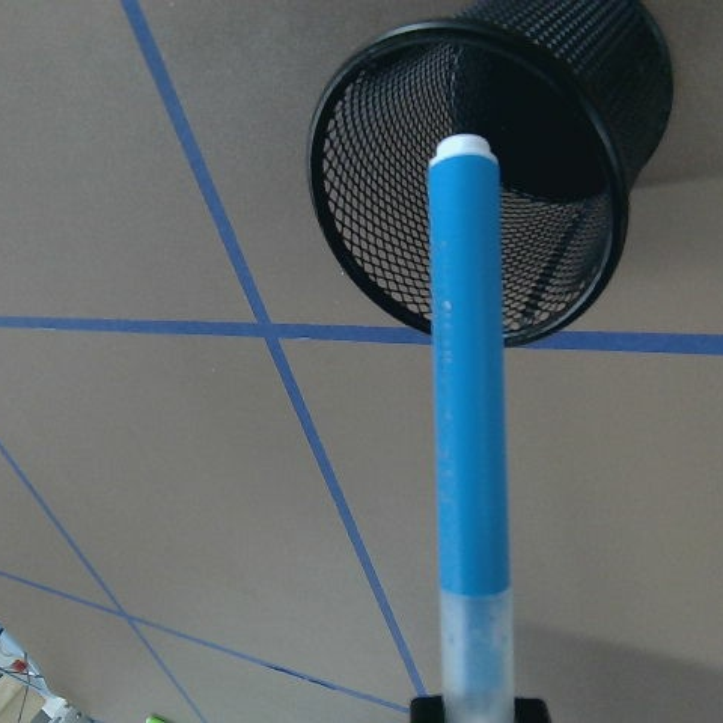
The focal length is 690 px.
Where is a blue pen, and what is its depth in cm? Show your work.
Position in the image: (470, 405)
Edges: (436, 430), (505, 427)
Apparent span = sqrt((505 - 436)^2 + (430 - 427)^2) = 69 px
Physical span: about 1.4 cm
Distance = focal length * physical span / apparent span = 690 * 1.4 / 69 = 14.0 cm
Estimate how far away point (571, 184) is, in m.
0.27
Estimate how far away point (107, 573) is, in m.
0.75
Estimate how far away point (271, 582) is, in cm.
59.6
